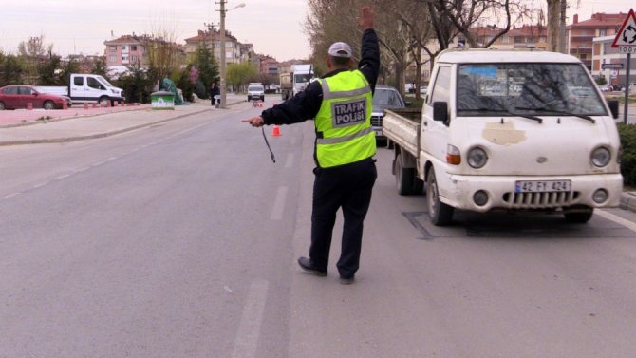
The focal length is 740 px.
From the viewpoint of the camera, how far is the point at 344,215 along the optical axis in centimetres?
624

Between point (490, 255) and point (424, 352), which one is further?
point (490, 255)

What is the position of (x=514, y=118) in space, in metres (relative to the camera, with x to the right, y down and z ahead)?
(2.09, -0.65, 7.94)

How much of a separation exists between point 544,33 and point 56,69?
38.4 meters

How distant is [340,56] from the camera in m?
5.98

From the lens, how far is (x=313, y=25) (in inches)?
2466

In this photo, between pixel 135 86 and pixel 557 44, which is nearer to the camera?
pixel 557 44

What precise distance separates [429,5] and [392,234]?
14543 millimetres

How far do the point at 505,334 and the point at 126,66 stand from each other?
56.1 m

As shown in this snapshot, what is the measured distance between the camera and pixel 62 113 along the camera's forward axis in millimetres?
37156

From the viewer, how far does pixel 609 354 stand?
457 centimetres

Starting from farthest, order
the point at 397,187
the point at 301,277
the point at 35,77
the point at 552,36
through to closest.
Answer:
1. the point at 35,77
2. the point at 552,36
3. the point at 397,187
4. the point at 301,277

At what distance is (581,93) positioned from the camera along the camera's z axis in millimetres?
8312

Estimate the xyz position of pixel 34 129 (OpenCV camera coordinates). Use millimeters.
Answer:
(-9760, -1700, 25594)

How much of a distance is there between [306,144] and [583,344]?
53.3 feet

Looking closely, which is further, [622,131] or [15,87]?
[15,87]

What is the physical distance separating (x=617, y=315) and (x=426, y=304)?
136 cm

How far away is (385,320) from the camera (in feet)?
17.1

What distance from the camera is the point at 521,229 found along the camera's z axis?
332 inches

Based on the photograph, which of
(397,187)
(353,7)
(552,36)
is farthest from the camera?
(353,7)

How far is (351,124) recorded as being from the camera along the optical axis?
593 centimetres

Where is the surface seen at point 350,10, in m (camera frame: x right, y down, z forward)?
(1.75, -9.00, 39.81)

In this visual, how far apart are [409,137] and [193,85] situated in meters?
57.1
